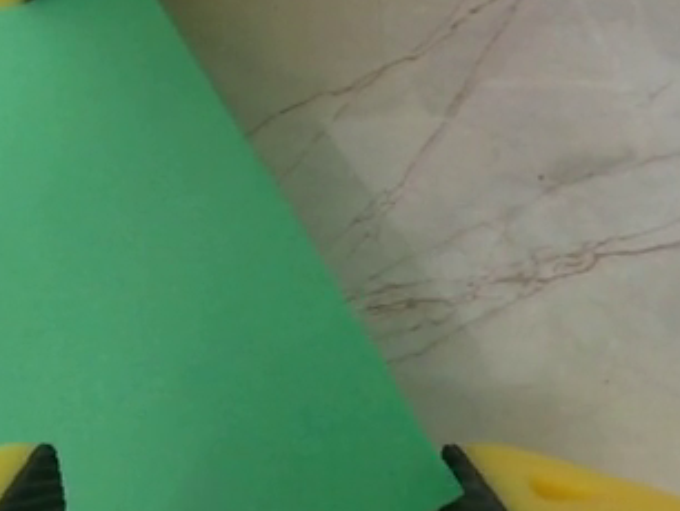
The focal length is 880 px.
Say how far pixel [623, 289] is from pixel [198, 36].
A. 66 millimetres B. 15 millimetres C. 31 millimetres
A
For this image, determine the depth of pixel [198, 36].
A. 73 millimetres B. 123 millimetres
B
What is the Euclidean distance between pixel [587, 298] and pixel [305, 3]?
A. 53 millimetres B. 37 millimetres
A
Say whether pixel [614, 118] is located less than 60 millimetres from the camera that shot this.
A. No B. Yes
A
